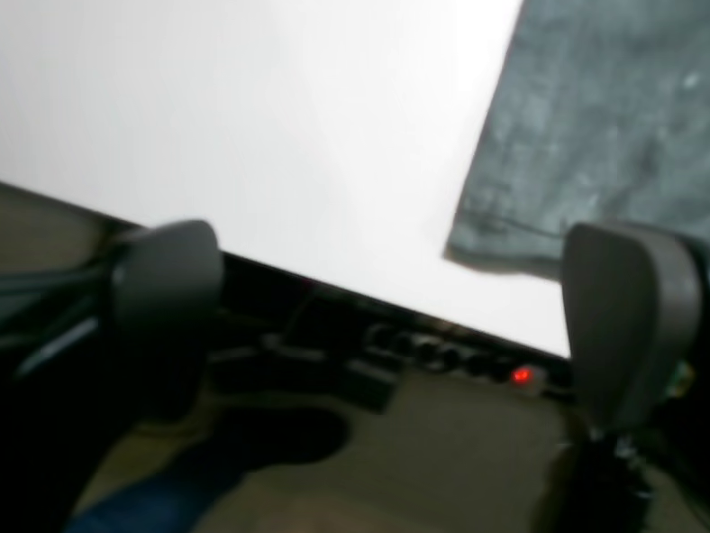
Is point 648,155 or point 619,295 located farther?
point 648,155

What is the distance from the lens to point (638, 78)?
0.146m

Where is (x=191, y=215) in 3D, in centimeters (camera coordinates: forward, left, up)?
(18.0, 5.7, 1.8)

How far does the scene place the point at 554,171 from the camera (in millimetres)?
153

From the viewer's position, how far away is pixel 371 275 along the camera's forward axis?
168mm

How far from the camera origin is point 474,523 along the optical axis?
2.851 ft

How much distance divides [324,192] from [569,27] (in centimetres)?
9.4

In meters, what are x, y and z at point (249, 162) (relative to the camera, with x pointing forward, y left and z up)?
(0.176, 0.036, 0.036)

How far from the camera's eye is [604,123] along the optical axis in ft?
0.490

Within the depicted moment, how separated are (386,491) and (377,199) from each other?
2.821 ft

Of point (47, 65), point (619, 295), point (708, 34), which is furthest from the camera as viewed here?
point (47, 65)

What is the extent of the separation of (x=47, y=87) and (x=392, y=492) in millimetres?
881

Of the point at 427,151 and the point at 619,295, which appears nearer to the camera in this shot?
the point at 619,295

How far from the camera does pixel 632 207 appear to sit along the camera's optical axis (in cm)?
14.9

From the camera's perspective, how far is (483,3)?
0.523 feet

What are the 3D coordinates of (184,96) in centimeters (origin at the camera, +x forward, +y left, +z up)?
(18.1, 6.0, 6.0)

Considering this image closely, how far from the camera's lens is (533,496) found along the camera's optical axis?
2.771 ft

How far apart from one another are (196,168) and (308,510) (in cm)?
90.3

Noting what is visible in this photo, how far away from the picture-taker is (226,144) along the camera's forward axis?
7.01 inches

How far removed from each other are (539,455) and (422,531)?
26.1 cm

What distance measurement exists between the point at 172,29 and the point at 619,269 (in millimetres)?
173

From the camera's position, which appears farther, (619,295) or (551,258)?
(551,258)

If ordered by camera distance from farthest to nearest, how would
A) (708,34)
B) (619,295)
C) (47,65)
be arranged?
(47,65) → (708,34) → (619,295)
